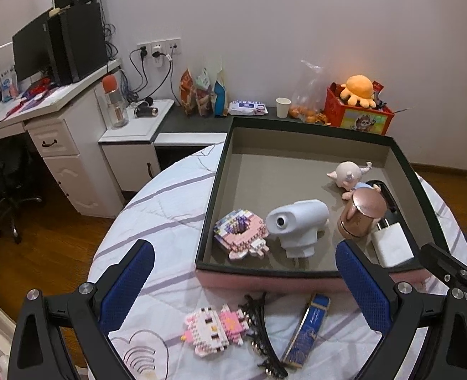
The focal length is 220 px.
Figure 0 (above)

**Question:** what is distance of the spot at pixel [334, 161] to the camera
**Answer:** About 33.6 centimeters

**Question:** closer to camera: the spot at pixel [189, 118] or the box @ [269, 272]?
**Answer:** The box @ [269, 272]

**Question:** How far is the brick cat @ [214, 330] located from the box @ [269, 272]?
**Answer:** About 7.1 centimeters

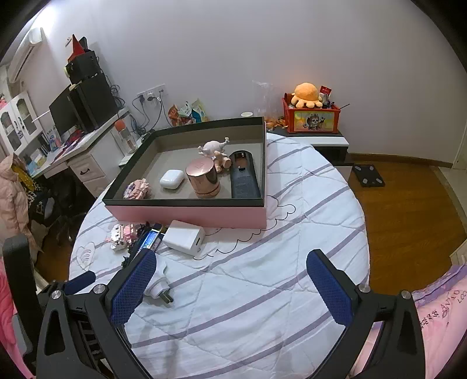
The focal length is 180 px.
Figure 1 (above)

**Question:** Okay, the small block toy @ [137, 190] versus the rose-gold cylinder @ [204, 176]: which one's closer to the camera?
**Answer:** The rose-gold cylinder

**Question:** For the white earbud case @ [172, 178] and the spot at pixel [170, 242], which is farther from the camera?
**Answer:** The white earbud case @ [172, 178]

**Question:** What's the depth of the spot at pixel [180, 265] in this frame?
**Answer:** About 23.0 centimeters

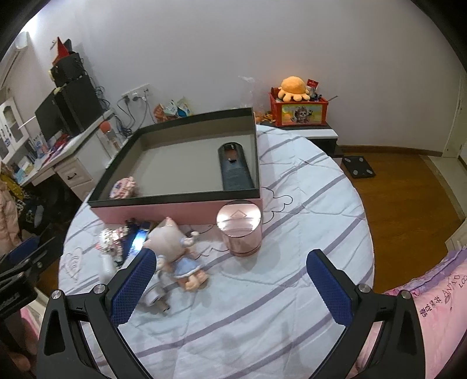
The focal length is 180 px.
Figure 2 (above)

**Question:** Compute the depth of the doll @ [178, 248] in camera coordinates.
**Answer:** About 17.8 centimeters

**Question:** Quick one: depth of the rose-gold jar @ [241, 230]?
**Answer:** About 17.1 centimeters

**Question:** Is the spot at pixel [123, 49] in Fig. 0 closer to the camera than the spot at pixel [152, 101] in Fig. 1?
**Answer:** Yes

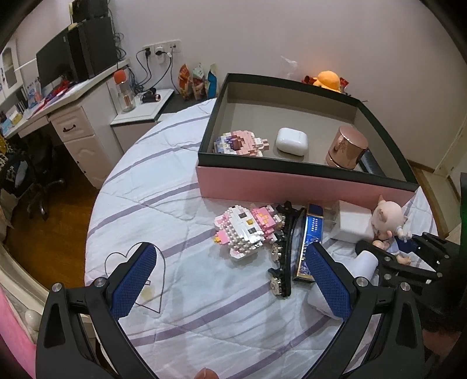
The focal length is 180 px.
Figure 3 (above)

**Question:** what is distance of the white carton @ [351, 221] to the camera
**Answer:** About 15.3 centimeters

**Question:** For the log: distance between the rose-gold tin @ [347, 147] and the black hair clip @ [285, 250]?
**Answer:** About 14.8 centimeters

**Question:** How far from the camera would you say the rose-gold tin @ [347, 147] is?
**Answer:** About 18.1 centimeters

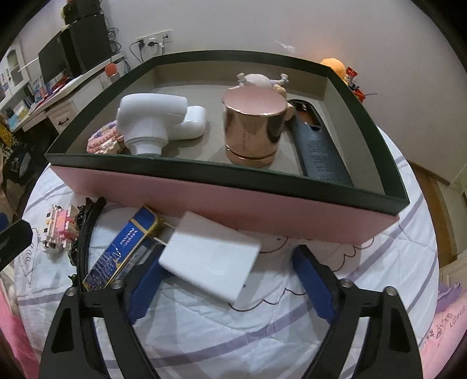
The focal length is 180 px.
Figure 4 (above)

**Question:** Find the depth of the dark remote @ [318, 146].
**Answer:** About 14.1 centimeters

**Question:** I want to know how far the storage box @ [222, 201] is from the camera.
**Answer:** About 9.5 centimeters

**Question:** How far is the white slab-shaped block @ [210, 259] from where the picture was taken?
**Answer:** About 9.4 centimeters

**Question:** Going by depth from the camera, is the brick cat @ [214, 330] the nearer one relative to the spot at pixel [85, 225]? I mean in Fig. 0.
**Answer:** Yes

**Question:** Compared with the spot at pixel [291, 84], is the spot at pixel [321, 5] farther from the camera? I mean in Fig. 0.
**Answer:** No

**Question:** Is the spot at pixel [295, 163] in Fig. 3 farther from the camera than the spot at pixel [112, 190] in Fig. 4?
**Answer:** Yes

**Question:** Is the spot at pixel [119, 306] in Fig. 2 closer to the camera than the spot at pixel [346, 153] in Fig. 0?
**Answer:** Yes

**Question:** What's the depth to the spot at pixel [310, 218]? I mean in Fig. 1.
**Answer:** About 23.7 centimeters

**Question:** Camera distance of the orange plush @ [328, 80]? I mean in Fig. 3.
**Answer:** About 76.3 centimeters

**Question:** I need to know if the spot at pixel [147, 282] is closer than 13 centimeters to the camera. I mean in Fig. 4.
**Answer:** Yes

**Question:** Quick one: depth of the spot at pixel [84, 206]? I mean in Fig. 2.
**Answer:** About 32.0 centimeters

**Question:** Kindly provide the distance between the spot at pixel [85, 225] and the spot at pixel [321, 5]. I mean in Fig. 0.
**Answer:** About 175.2 centimeters

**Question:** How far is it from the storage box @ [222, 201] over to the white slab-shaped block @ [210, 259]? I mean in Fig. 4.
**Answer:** About 3.2 centimeters

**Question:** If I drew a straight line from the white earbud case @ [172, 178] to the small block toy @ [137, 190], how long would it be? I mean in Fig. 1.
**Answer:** About 7.1 centimeters

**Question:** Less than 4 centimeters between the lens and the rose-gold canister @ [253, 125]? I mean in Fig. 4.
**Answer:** No

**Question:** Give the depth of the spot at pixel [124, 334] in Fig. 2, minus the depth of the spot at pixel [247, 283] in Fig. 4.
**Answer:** 4.4 centimeters

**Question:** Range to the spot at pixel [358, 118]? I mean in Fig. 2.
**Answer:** About 106.8 centimeters

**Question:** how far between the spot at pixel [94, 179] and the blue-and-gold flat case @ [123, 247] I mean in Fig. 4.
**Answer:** About 5.5 centimeters

